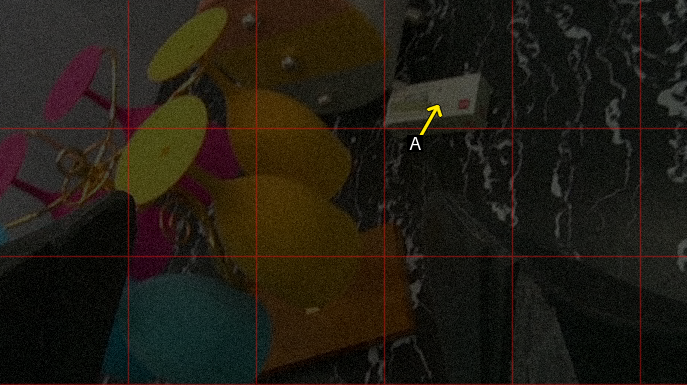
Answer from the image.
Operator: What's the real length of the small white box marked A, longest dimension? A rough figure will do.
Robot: 12 centimeters
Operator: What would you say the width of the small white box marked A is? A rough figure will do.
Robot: 6 centimeters
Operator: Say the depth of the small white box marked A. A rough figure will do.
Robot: 65 centimeters
